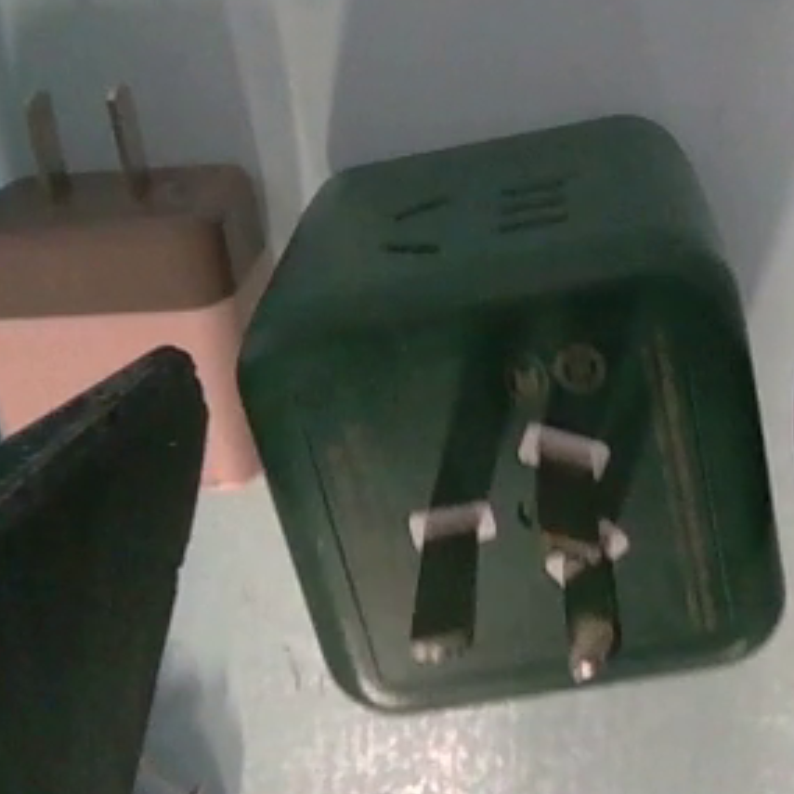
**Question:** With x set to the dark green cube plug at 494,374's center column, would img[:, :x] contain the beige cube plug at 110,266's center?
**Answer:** yes

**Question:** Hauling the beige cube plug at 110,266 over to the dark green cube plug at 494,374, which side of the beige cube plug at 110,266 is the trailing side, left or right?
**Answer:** left

